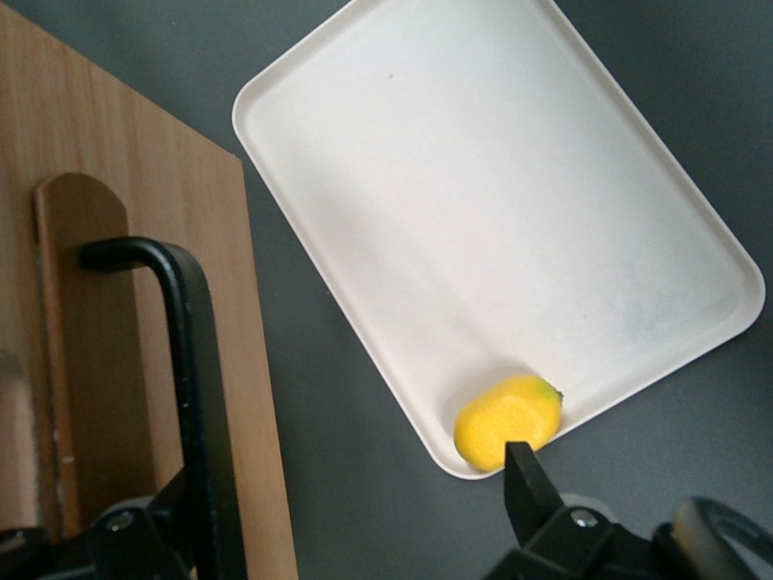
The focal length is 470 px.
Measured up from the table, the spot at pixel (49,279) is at 27.0 cm.
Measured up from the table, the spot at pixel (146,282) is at 22.8 cm.
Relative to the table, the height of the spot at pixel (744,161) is 0.0 cm.
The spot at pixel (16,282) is 27.5 cm above the table.
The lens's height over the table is 37.3 cm.
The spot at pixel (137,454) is 25.2 cm above the table.
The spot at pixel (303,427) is 0.0 cm above the table.
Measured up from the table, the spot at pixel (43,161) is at 25.9 cm.
